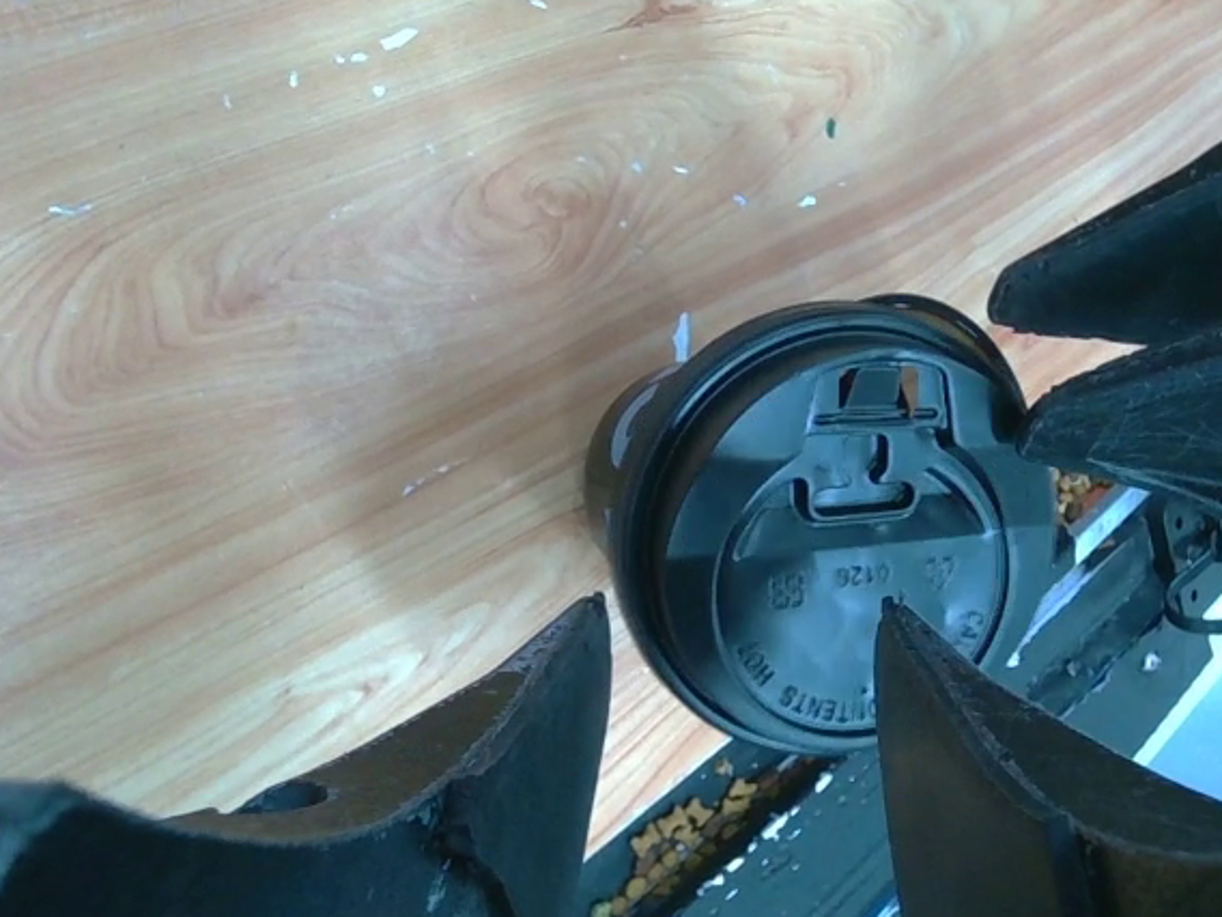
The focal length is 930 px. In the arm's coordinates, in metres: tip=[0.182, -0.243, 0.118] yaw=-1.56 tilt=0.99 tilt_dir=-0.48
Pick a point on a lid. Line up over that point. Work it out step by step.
Lid: pixel (833, 526)
Spot straight below the gripper: (690, 606)
Error right in the picture ~ 0.024 m
Error up in the picture ~ 0.014 m
Picture right, in the arm's axes = (cos(yaw), sin(yaw)) = (cos(-1.56), sin(-1.56)) = (0.011, -1.000)
Picture up, in the arm's axes = (-sin(yaw), cos(yaw)) = (1.000, 0.011)
Move = error right * picture right + error up * picture up = 0.024 * (0.011, -1.000) + 0.014 * (1.000, 0.011) = (0.014, -0.024) m
New position = tip + move = (0.182, -0.243) + (0.014, -0.024) = (0.196, -0.267) m
Distance to move = sqrt(0.014**2 + (-0.024)**2) = 0.028 m
Lined up before moving (within 0.02 m)? 0.028 >= 0.02, so no
